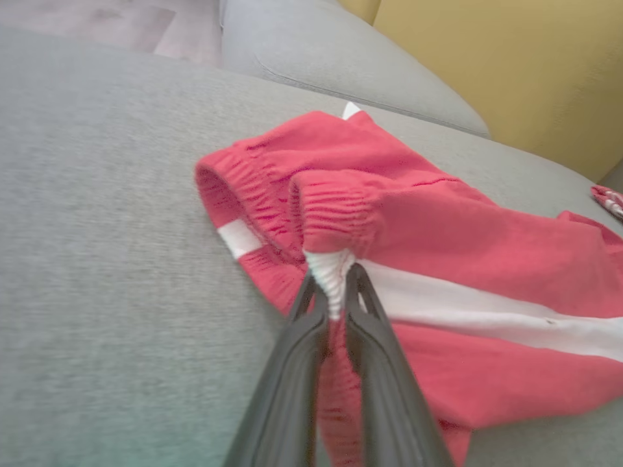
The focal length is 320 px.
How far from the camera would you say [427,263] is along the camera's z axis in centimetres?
13.9

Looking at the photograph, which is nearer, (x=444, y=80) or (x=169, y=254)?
(x=169, y=254)

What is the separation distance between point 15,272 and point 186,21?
211.3 cm

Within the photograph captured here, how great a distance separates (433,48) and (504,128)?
1.474 feet

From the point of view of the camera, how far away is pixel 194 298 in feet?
0.42

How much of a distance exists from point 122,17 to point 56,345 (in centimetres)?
194.3

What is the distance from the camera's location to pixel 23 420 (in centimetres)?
8.9

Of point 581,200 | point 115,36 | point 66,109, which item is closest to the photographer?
point 66,109

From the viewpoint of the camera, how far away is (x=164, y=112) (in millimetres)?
217

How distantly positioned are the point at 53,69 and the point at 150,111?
78 mm

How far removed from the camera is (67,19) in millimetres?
1331

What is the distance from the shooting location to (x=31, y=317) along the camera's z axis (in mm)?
108

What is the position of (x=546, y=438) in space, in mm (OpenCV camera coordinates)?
(108, 95, 131)

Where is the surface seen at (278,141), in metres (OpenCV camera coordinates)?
(-0.015, -0.044, 0.156)

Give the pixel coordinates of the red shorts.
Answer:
(439, 248)

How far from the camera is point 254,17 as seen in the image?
2.467 ft

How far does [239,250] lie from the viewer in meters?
0.14

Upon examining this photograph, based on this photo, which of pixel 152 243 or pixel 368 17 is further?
pixel 368 17
